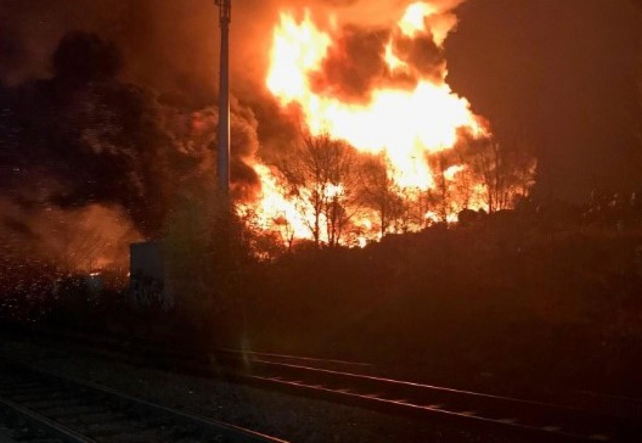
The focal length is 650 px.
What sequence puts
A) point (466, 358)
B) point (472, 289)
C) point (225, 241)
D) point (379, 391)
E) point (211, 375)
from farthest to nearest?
1. point (225, 241)
2. point (472, 289)
3. point (466, 358)
4. point (211, 375)
5. point (379, 391)

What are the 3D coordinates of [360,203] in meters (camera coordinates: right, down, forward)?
(2.59, -1.23, 42.88)

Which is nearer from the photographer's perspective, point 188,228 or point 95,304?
point 188,228

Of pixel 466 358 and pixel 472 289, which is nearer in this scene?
pixel 466 358

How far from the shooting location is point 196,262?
3191 centimetres

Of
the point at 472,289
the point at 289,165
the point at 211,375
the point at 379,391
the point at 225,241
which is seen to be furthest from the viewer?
the point at 289,165

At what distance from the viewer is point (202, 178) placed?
49.1 metres

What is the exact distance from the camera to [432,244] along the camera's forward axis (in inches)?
1162

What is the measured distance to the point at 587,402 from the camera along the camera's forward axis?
1355 cm

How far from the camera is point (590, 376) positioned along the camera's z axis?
58.2 feet

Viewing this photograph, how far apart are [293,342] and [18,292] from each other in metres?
29.4

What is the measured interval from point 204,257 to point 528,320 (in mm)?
16330

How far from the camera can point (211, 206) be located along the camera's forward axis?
3225 centimetres

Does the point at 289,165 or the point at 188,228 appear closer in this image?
the point at 188,228

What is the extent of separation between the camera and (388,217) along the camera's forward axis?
1719 inches

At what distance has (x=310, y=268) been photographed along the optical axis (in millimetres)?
34312

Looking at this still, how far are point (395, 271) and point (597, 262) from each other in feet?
32.0

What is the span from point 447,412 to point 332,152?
31.4m

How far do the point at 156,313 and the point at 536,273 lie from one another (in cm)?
2342

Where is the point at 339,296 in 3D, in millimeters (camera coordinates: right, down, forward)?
(909, 3774, 32344)

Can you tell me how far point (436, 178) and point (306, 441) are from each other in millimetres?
34497

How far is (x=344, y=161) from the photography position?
41844 millimetres

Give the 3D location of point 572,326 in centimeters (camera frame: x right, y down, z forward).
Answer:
(779, 326, 1995)
